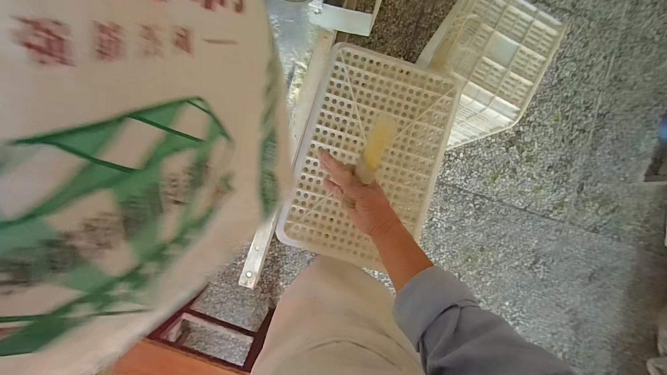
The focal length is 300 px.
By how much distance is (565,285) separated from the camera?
134.0 cm

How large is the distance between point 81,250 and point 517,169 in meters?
1.509

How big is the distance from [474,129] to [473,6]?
0.356 metres

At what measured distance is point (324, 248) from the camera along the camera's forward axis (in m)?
0.724

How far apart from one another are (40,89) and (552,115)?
166.8cm

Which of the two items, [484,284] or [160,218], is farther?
[484,284]

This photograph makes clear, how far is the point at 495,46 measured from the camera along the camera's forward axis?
0.812 metres

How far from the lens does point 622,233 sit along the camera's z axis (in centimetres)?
136.3

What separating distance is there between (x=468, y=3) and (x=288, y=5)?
0.489m

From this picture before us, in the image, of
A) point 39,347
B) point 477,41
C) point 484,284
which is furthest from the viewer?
point 484,284

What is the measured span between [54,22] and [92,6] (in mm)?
18

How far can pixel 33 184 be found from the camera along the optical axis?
132mm

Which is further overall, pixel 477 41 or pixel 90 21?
pixel 477 41

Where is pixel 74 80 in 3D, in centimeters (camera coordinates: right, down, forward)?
(-11.4, -4.7, 13.2)

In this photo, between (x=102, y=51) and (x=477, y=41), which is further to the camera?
(x=477, y=41)

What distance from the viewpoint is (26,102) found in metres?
0.117

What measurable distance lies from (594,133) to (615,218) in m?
0.401

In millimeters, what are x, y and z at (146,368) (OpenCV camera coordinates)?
(-480, 464, 768)

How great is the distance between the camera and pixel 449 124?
2.366 ft

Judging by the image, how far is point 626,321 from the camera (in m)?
1.401

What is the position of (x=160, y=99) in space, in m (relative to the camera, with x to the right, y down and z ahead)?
(-0.109, -0.056, 0.189)

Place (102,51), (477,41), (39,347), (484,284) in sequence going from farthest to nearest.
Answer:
(484,284), (477,41), (39,347), (102,51)

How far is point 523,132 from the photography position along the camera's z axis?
4.367ft
